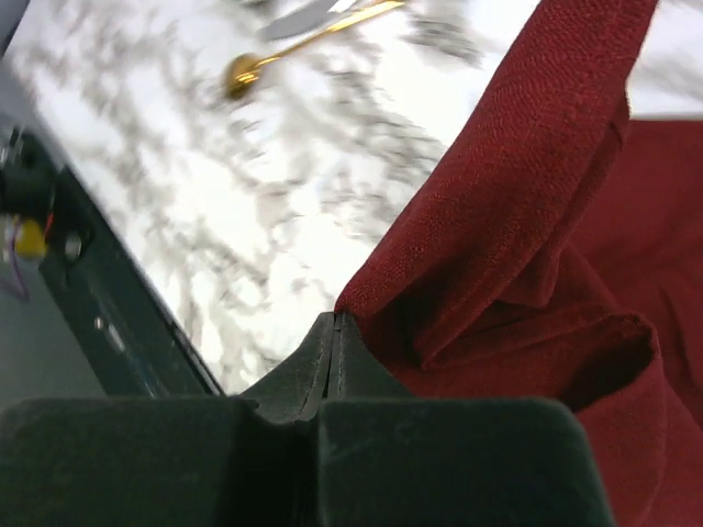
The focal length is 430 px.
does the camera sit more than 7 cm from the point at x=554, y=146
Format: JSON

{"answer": true}

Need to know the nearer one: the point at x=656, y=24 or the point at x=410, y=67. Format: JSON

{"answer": "point at x=656, y=24"}

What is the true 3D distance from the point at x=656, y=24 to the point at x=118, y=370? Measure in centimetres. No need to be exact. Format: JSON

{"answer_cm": 59}

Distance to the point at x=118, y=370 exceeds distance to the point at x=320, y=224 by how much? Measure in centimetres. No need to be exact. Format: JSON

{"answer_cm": 11}

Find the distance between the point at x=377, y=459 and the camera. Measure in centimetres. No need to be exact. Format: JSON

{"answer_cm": 3}

